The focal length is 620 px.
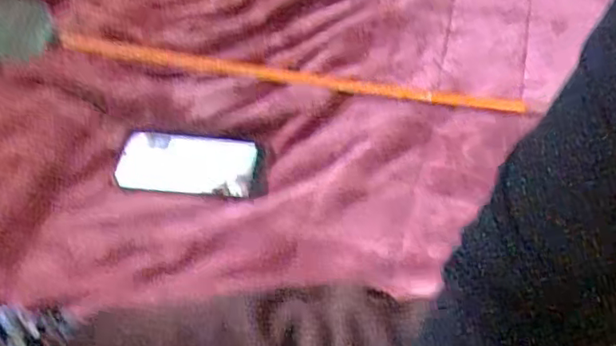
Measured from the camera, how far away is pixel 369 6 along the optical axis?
2.747ft

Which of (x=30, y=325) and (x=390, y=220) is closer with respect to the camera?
(x=30, y=325)

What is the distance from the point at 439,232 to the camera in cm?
63.7

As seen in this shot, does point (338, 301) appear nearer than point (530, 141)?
No

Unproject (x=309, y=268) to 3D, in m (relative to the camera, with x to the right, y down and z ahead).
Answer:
(0.001, 0.093, 0.609)

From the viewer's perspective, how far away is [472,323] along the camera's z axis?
0.398 meters

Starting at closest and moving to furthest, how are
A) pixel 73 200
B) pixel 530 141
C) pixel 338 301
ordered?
pixel 530 141
pixel 338 301
pixel 73 200

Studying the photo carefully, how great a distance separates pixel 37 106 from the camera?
757 mm

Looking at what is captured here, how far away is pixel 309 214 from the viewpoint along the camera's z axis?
0.642m

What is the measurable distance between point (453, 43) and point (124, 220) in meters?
0.452

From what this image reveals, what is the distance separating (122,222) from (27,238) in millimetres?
93

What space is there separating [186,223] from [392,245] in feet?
0.701

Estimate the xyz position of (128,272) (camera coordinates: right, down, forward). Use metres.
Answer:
(-0.177, 0.098, 0.614)

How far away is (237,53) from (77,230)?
1.238ft

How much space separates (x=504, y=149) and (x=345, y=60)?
10.31 inches

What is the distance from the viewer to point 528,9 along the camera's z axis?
786mm

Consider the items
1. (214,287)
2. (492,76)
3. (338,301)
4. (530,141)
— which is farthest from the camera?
(492,76)

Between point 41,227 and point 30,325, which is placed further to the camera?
point 41,227

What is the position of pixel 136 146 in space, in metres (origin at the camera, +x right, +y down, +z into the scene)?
(-0.198, -0.031, 0.723)

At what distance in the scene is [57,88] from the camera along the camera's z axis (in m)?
0.768

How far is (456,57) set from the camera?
792mm

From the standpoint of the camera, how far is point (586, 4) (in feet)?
2.881

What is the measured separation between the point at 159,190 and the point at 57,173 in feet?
0.367
